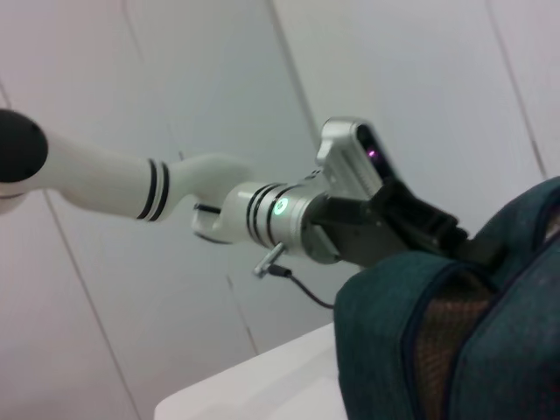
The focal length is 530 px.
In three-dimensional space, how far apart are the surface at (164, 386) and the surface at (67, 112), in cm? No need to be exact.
81 centimetres

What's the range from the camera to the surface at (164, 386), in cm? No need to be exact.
154 centimetres

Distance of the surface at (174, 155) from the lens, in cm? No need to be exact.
148 centimetres

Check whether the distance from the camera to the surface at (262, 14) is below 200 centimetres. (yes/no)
Yes

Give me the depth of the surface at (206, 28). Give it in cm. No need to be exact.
145 centimetres

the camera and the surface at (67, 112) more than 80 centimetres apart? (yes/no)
Yes

